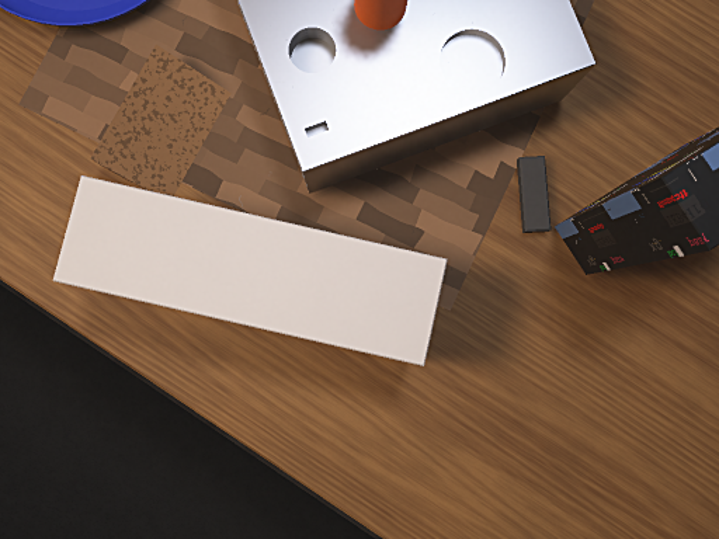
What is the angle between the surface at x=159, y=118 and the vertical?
Approximately 64°

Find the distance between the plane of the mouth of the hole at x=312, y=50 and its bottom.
Approximately 16 millimeters

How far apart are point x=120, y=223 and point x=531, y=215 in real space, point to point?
Approximately 275 millimeters

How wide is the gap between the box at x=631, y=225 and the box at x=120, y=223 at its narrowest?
Approximately 96 millimeters

